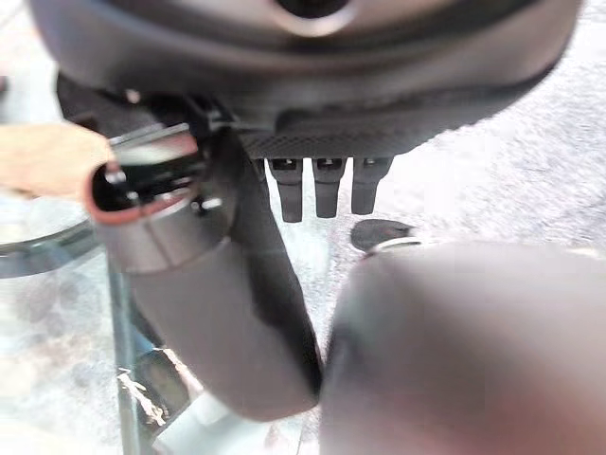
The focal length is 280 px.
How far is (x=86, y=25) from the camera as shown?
0.136 feet

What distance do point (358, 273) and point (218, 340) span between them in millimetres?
48

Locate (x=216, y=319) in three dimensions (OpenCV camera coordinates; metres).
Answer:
(-0.020, 0.019, 0.067)

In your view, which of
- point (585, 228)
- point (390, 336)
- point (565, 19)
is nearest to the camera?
point (565, 19)

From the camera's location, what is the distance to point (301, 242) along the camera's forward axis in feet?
1.829

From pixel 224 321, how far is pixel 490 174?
622 mm

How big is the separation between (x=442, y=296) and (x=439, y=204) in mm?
548

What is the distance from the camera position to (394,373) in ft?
0.220

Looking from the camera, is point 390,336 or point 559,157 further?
point 559,157

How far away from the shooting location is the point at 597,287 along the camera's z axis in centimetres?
6.7

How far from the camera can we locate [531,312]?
6.7 centimetres

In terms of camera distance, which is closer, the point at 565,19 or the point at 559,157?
the point at 565,19

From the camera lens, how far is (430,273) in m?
0.080

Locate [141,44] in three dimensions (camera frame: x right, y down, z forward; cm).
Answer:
(-2.4, -3.0, 4.4)

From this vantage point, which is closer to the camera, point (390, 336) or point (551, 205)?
point (390, 336)

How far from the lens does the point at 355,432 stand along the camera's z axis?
0.071m

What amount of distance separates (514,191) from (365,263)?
58.5 cm

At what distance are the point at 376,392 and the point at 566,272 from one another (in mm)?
62

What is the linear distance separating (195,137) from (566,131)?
2.327ft

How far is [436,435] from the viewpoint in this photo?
56 mm

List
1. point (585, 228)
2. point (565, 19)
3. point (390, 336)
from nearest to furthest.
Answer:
point (565, 19), point (390, 336), point (585, 228)

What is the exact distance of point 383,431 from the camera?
0.065 m

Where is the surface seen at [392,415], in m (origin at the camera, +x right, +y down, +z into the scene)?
(0.021, 0.040, 0.065)
